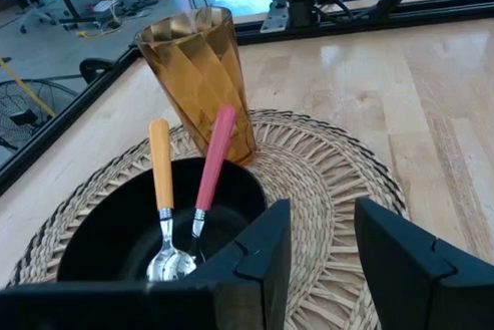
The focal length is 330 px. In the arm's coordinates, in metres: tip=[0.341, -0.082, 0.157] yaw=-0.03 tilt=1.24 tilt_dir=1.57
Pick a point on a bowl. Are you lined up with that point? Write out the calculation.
Bowl: pixel (98, 245)
Where the gripper would land if it went straight down: below the image
Offset right in the image ≈ -0.187 m
Offset up in the image ≈ 0.088 m
Image right, in the arm's axes = (cos(yaw), sin(yaw)) = (cos(-0.03), sin(-0.03)) = (1.000, -0.030)
Image up, in the arm's axes = (-sin(yaw), cos(yaw)) = (0.030, 1.000)
Move = offset right × image right + offset up × image up = -0.187 × (1.000, -0.030) + 0.088 × (0.030, 1.000) = (-0.184, 0.094) m
New position = tip + move = (0.341, -0.082) + (-0.184, 0.094) = (0.157, 0.012) m
Length of the move = √((-0.184)² + 0.094²) = 0.207 m
Lined up (within 0.02 m)? 0.207 ≥ 0.02, so no
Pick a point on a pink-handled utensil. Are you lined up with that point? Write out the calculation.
Pink-handled utensil: pixel (212, 165)
Where the gripper would land if it went straight down: below the image
Offset right in the image ≈ -0.089 m
Offset up in the image ≈ 0.141 m
Image right, in the arm's axes = (cos(yaw), sin(yaw)) = (cos(-0.03), sin(-0.03)) = (1.000, -0.030)
Image up, in the arm's axes = (-sin(yaw), cos(yaw)) = (0.030, 1.000)
Move = offset right × image right + offset up × image up = -0.089 × (1.000, -0.030) + 0.141 × (0.030, 1.000) = (-0.085, 0.144) m
New position = tip + move = (0.341, -0.082) + (-0.085, 0.144) = (0.256, 0.062) m
Length of the move = √((-0.085)² + 0.144²) = 0.167 m
Lined up (within 0.02 m)? 0.167 ≥ 0.02, so no
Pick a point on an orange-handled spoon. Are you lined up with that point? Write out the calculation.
Orange-handled spoon: pixel (159, 174)
Where the gripper would land if it went straight down: below the image
Offset right in the image ≈ -0.138 m
Offset up in the image ≈ 0.139 m
Image right, in the arm's axes = (cos(yaw), sin(yaw)) = (cos(-0.03), sin(-0.03)) = (1.000, -0.030)
Image up, in the arm's axes = (-sin(yaw), cos(yaw)) = (0.030, 1.000)
Move = offset right × image right + offset up × image up = -0.138 × (1.000, -0.030) + 0.139 × (0.030, 1.000) = (-0.134, 0.143) m
New position = tip + move = (0.341, -0.082) + (-0.134, 0.143) = (0.207, 0.061) m
Length of the move = √((-0.134)² + 0.143²) = 0.196 m
Lined up (within 0.02 m)? 0.196 ≥ 0.02, so no
